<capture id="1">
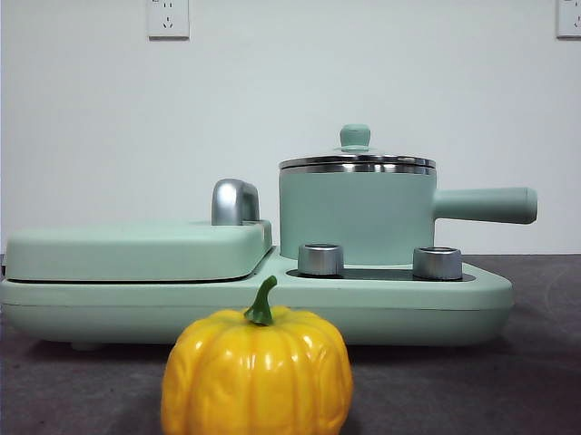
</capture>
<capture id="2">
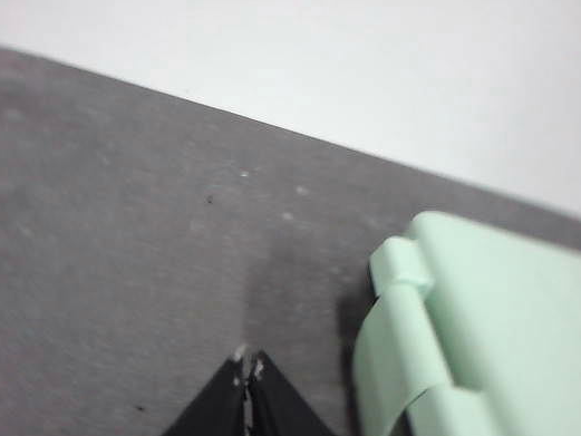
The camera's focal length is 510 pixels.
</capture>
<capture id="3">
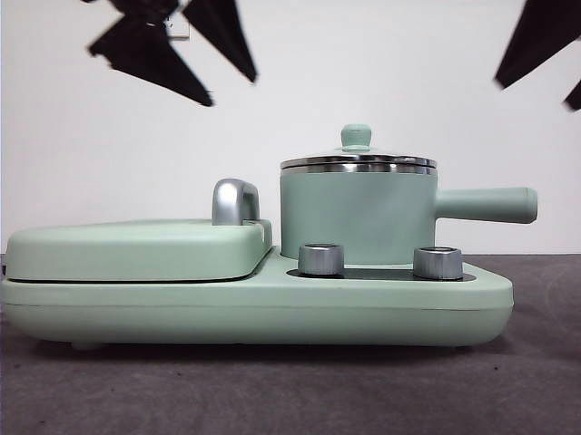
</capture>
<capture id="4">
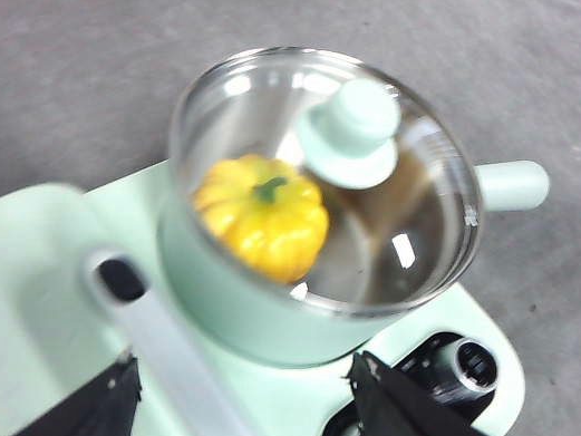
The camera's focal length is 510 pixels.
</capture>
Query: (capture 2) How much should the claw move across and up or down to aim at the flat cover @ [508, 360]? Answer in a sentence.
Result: To aim the arm at the flat cover @ [508, 360], jog it 11.4 centimetres to the right and 5.3 centimetres down.
